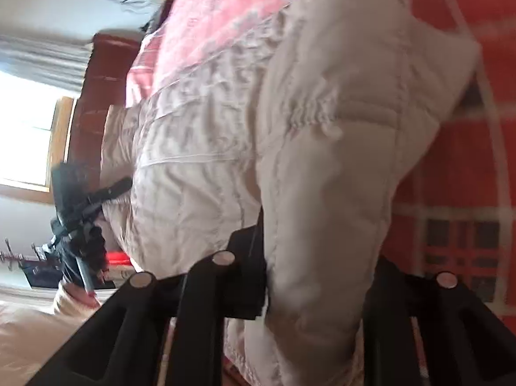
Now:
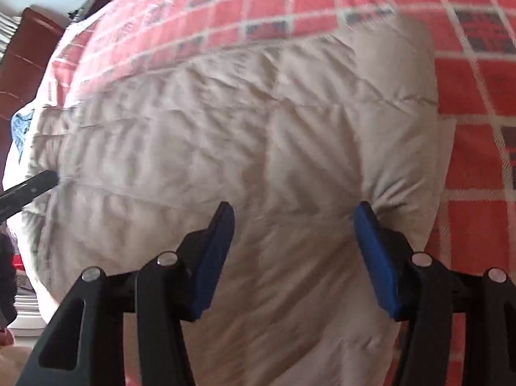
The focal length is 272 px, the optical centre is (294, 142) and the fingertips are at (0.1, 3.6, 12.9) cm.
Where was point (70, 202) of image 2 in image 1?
[143, 182]
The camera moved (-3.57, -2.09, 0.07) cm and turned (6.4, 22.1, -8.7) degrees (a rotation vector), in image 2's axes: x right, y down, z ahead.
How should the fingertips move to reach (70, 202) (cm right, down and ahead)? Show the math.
Same point in image 1: (143, 182)
Lens distortion: too large to triangulate
Estimated depth ≈ 19.8 cm
Right of the camera ≈ -22.6 cm
Down from the camera ≈ 6.1 cm
Offset = (right, down, depth) − fingertips = (-22.6, 6.1, 19.8) − (0.1, 3.6, 12.9) = (-22.7, 2.5, 6.9) cm
Between the fingers? no
